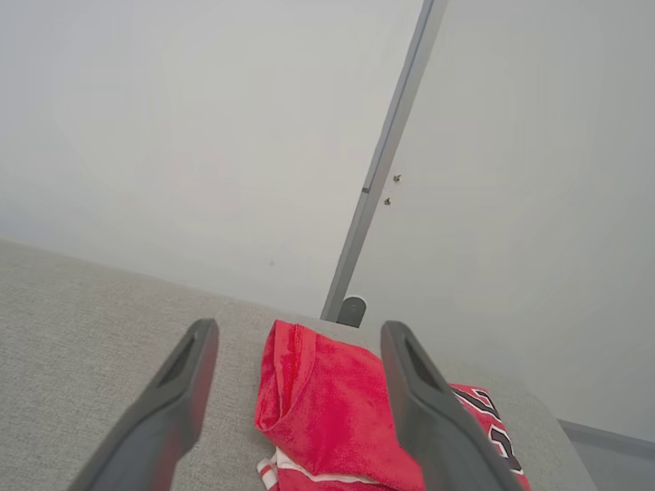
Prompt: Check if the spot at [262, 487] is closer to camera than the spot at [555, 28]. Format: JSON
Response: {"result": true}

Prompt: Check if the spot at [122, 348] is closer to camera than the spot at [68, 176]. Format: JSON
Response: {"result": true}

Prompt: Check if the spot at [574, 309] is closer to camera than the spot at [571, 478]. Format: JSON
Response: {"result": false}

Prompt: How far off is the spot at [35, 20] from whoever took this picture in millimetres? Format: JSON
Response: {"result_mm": 483}

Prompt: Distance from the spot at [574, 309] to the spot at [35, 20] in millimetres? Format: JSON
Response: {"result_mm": 942}

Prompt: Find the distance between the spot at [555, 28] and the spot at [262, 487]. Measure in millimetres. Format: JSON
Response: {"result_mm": 629}

